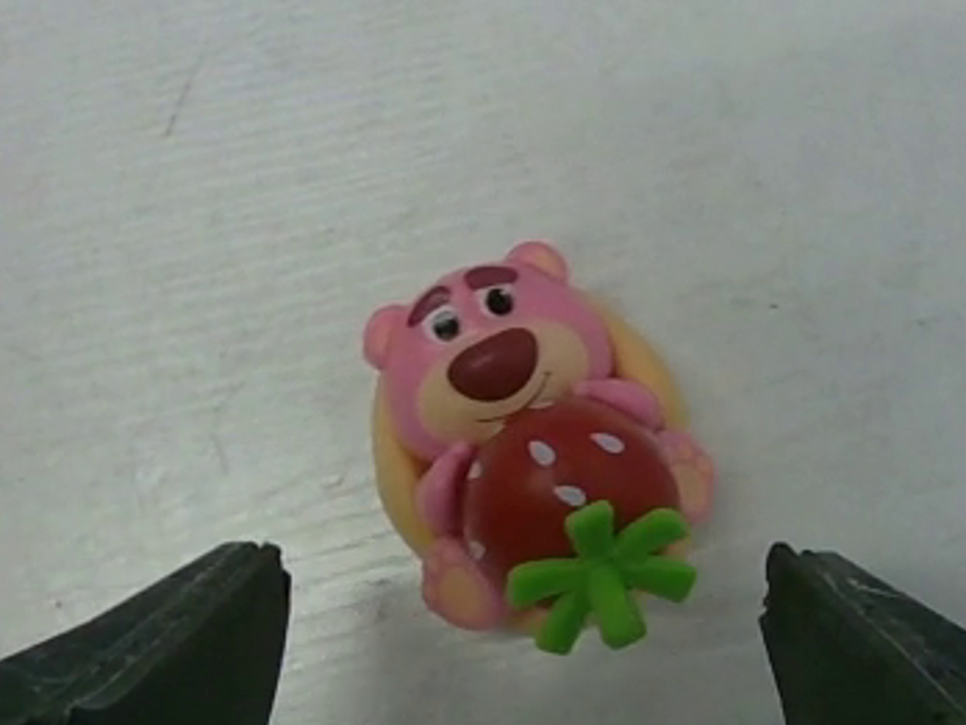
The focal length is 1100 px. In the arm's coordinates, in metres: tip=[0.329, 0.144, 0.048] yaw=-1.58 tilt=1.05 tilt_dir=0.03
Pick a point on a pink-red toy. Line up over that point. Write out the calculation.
Pink-red toy: pixel (501, 340)
Spot straight below the gripper: (508, 522)
Error right in the picture ≈ -0.002 m
Error up in the picture ≈ 0.028 m
Picture right, in the arm's axes = (cos(yaw), sin(yaw)) = (cos(-1.58), sin(-1.58)) = (-0.009, -1.000)
Picture up, in the arm's axes = (-sin(yaw), cos(yaw)) = (1.000, -0.009)
Move = error right * picture right + error up * picture up = -0.002 * (-0.009, -1.000) + 0.028 * (1.000, -0.009) = (0.028, 0.002) m
New position = tip + move = (0.329, 0.144) + (0.028, 0.002) = (0.357, 0.146) m
Distance to move = sqrt(0.028^2 + 0.002^2) = 0.028 m
Lined up before the move (within 0.02 m)? 0.028 >= 0.02, so no
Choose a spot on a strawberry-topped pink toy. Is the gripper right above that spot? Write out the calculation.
Strawberry-topped pink toy: pixel (545, 479)
Spot straight below the gripper: (508, 522)
Error right in the picture ≈ 0.005 m
Error up in the picture ≈ 0.006 m
Picture right, in the arm's axes = (cos(yaw), sin(yaw)) = (cos(-1.58), sin(-1.58)) = (-0.009, -1.000)
Picture up, in the arm's axes = (-sin(yaw), cos(yaw)) = (1.000, -0.009)
Move = error right * picture right + error up * picture up = 0.005 * (-0.009, -1.000) + 0.006 * (1.000, -0.009) = (0.006, -0.005) m
New position = tip + move = (0.329, 0.144) + (0.006, -0.005) = (0.335, 0.139) m
Distance to move = sqrt(0.006^2 + (-0.005)^2) = 0.008 m
Lined up (within 0.02 m)? 0.008 < 0.02, so yes
